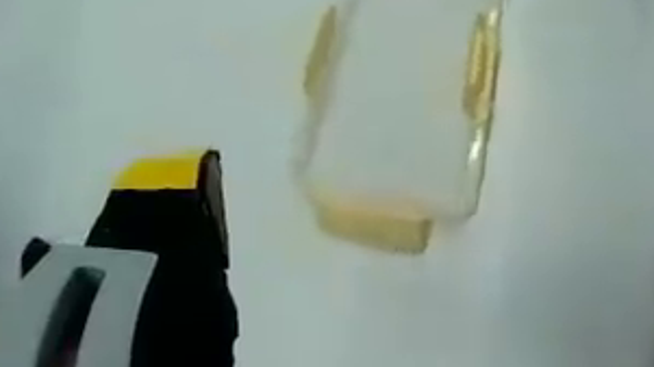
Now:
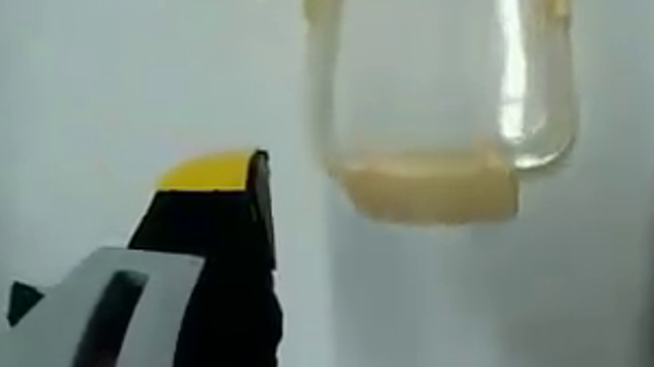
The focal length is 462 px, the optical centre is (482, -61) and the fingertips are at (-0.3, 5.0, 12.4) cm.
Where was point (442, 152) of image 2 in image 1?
[385, 200]
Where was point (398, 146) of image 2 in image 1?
[356, 192]
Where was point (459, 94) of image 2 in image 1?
[403, 162]
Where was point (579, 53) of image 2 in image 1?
[493, 147]
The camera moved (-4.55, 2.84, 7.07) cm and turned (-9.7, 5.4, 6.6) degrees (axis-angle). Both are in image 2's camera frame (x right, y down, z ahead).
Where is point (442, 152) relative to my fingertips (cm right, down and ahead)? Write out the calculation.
Same point in image 1: (385, 200)
Lens distortion: too large to triangulate
Depth by eye ~ 16.5 cm
Right of the camera ~ -1.5 cm
Down from the camera ~ 8.2 cm
Offset = (right, down, depth) - fingertips = (-1.5, 8.2, 16.5) - (-0.3, 5.0, 12.4) = (-1.2, 3.2, 4.1) cm
Would closing now pinch that exact spot? no
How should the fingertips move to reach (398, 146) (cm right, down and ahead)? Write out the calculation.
Same point in image 1: (356, 192)
Lens distortion: too large to triangulate
Depth by eye ~ 16.8 cm
Right of the camera ~ -3.3 cm
Down from the camera ~ 8.2 cm
Offset = (right, down, depth) - fingertips = (-3.3, 8.2, 16.8) - (-0.3, 5.0, 12.4) = (-3.0, 3.2, 4.4) cm
Would closing now pinch that exact spot? no
